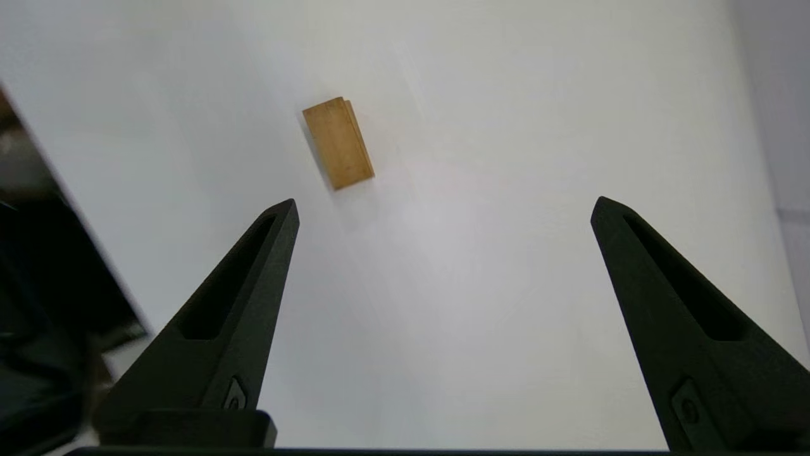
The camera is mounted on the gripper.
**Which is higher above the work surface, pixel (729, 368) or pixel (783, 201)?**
pixel (729, 368)

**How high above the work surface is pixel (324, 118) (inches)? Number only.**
1.6

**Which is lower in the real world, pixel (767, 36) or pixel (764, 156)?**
pixel (764, 156)

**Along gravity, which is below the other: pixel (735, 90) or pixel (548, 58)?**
pixel (548, 58)

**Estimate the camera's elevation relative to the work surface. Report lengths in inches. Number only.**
14.2

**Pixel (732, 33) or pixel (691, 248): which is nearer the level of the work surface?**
pixel (691, 248)

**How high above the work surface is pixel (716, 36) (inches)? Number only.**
0.7

